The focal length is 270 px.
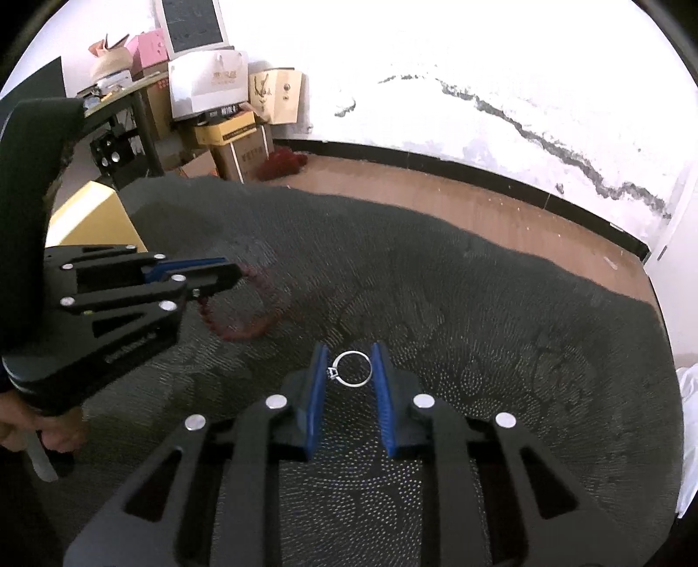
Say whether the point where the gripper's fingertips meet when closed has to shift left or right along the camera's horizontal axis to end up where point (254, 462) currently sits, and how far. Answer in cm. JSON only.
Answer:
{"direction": "left", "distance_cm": 2.5}

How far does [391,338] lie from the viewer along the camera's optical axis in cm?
19.9

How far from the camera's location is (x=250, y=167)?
131.3 cm

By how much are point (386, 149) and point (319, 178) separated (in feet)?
1.327

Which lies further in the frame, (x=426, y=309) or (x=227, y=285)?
(x=426, y=309)

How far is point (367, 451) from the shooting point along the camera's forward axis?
0.472 ft

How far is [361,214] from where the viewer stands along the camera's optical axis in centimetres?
30.4

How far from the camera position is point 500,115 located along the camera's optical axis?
3.029 ft

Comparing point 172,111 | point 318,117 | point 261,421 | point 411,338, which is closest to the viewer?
point 261,421

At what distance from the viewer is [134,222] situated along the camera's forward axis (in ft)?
1.156

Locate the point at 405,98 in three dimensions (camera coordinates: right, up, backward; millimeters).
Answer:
(277, 937, -1079)

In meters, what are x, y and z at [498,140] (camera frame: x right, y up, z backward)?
(0.723, 0.711, -1.015)

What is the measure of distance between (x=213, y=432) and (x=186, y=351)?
0.525 feet

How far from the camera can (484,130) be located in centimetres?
101.7

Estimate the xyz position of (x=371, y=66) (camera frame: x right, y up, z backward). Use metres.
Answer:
(0.103, 1.105, -1.011)

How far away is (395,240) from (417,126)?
3.987 feet

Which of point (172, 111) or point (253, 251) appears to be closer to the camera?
point (253, 251)

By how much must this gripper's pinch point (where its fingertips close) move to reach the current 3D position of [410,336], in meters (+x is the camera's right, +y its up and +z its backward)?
(0.044, -0.002, -0.069)

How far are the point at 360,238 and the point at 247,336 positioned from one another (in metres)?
0.149

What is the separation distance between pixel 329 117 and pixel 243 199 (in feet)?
4.241

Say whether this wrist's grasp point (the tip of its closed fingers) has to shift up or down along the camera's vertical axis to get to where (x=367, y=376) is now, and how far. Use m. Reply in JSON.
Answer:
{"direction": "down", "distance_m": 0.027}

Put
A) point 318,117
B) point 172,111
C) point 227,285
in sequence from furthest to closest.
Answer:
point 318,117
point 172,111
point 227,285

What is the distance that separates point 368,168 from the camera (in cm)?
137.7

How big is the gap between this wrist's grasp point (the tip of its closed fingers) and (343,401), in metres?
0.056

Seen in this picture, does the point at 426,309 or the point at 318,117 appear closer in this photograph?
the point at 426,309

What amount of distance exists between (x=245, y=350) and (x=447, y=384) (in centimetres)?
15.4

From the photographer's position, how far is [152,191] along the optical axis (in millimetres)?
435
